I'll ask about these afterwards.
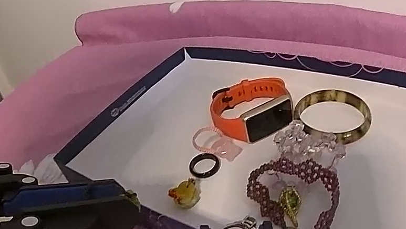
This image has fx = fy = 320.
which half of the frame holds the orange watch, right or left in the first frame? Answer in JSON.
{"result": "right"}

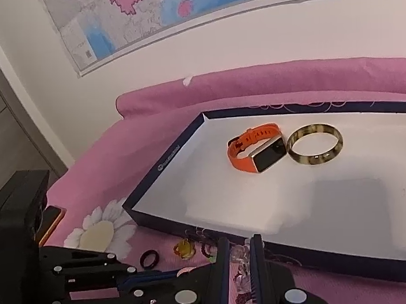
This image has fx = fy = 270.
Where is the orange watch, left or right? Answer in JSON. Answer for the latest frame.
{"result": "right"}

